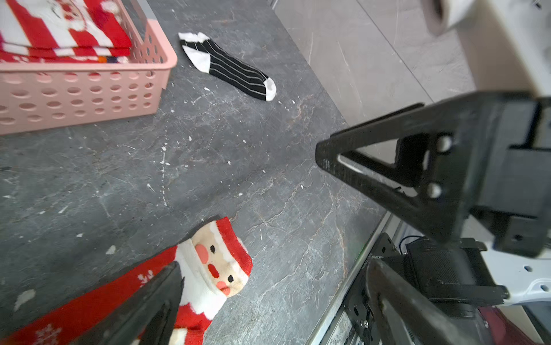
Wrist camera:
Is the surface at (53, 79) or the surface at (502, 285) the nearer one? Tell me briefly. -> Going with the surface at (53, 79).
Is the surface at (156, 288) or the surface at (314, 86) the nearer one? Tell me briefly. -> Going with the surface at (156, 288).
Is the surface at (91, 232) or the surface at (128, 169) the nearer one? Tell me briefly. -> Going with the surface at (91, 232).
Along the viewing direction, how far away is the surface at (223, 262)? Tell me briefly. -> Approximately 8.4 inches.
How much is the distance from the surface at (91, 232) to the surface at (53, 79)? Answer in a sentence. -> That's roughly 4.8 inches.
